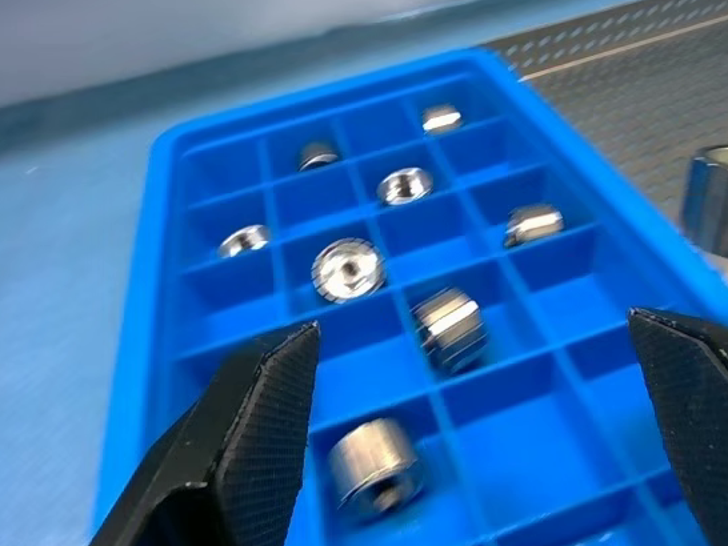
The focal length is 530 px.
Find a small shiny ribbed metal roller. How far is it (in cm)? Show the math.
Pixel: (376, 469)
Endpoints: (360, 425), (389, 512)
Size in pixels = sqrt((389 - 360)^2 + (512 - 425)^2) = 92 px
Physical size ≈ 3.4 cm
Distance = focal length * physical size / size in pixels = 530 * 3.4 / 92 = 19.6 cm
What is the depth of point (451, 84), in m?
0.38
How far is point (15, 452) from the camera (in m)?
0.25
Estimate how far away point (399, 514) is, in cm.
20.0
